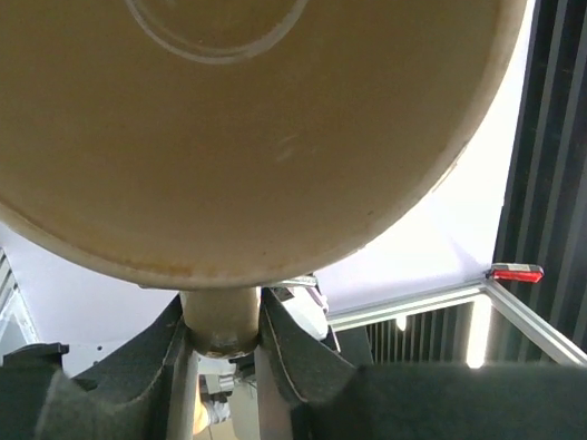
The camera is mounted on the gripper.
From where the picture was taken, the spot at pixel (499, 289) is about 1.055 m away.
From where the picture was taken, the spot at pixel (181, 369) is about 0.089 m away.
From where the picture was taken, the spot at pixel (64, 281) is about 0.823 m away.
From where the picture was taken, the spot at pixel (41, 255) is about 0.793 m away.
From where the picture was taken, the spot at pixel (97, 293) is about 0.853 m away.
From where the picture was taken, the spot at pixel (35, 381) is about 0.032 m away.
